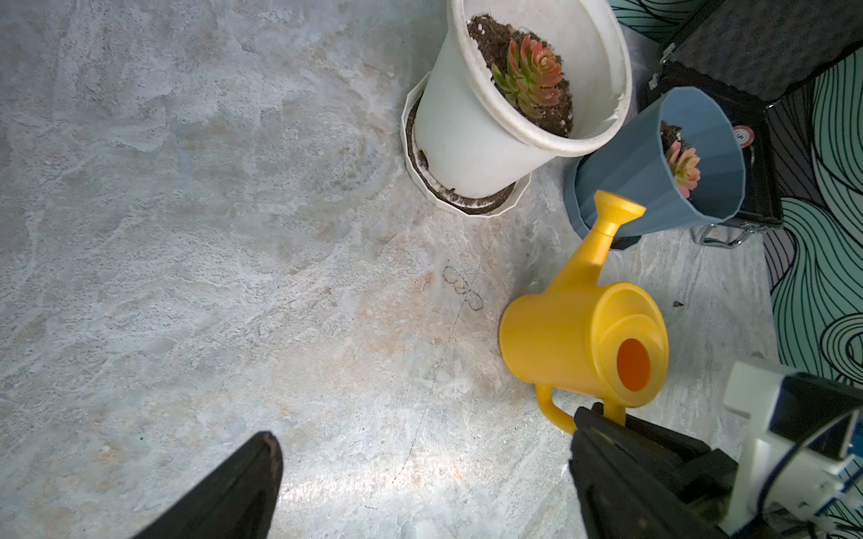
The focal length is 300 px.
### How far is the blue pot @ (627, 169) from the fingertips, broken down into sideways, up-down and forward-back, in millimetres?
right: 216mm, then up: 35mm, then forward: 273mm

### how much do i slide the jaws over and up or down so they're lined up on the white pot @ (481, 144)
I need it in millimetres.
right: 45mm, then up: 64mm

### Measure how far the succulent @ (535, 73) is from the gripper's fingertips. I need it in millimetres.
277mm

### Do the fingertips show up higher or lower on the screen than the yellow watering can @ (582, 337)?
lower

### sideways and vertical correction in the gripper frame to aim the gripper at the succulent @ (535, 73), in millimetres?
right: 92mm, then up: 113mm

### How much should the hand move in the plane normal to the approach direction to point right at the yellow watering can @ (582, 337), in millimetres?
right: 122mm, then down: 61mm

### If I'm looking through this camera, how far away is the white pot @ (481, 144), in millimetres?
246mm

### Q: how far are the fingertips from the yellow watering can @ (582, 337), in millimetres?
187mm

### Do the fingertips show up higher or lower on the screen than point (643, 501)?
higher

